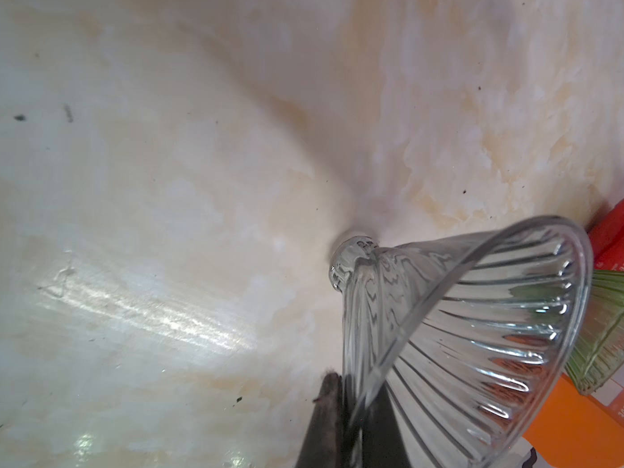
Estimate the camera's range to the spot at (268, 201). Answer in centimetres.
13.2 cm
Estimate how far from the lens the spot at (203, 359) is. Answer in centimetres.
15.8 cm
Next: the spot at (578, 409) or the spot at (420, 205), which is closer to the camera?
the spot at (420, 205)
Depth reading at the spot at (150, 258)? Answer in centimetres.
12.5 cm
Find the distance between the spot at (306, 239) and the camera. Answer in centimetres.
14.8 cm
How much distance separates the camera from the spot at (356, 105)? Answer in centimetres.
12.7 cm
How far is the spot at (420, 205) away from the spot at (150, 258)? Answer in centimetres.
13.4 cm
